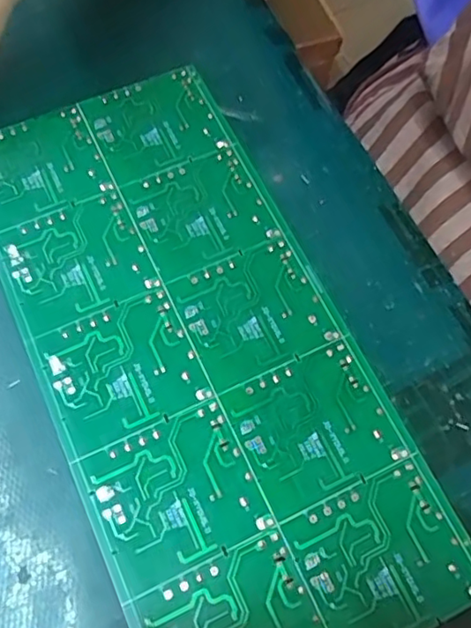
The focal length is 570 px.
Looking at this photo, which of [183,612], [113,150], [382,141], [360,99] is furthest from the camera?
[360,99]

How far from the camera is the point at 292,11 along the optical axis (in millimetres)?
802

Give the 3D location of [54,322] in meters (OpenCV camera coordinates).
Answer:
(-0.066, 0.003, 0.205)

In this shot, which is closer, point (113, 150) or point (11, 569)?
point (11, 569)

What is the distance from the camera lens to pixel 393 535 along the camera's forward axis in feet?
0.621

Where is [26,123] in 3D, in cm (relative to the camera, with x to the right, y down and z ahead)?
(-8.8, -8.1, 23.2)

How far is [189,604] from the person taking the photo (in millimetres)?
178

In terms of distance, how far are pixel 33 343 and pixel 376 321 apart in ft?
0.424

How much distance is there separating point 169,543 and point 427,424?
10.0 centimetres

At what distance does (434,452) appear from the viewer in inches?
8.25

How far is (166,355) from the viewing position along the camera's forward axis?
204mm

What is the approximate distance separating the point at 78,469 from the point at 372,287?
0.425ft

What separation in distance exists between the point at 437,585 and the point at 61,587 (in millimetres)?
118

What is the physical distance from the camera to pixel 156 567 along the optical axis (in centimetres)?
18.1

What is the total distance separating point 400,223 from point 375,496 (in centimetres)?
11.3

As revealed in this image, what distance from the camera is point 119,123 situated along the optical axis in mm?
236

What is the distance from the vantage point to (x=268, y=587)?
0.182 metres

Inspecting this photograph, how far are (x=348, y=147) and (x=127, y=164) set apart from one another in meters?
0.098

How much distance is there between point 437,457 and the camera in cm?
20.9

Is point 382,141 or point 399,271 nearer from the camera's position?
point 399,271

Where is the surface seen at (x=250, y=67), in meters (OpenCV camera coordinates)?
(0.007, -0.116, 0.264)

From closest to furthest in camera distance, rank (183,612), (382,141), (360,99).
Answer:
(183,612)
(382,141)
(360,99)

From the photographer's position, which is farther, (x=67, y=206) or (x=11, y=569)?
(x=67, y=206)
